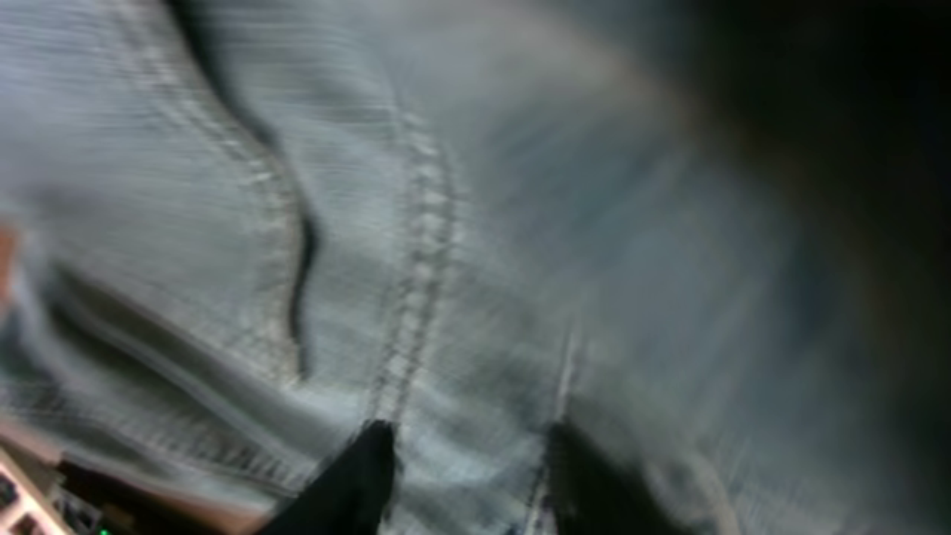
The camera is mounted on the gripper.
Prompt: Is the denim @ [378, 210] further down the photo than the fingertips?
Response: no

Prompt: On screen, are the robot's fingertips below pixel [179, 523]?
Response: no

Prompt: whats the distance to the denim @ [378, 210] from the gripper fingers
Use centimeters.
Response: approximately 6.8 centimeters

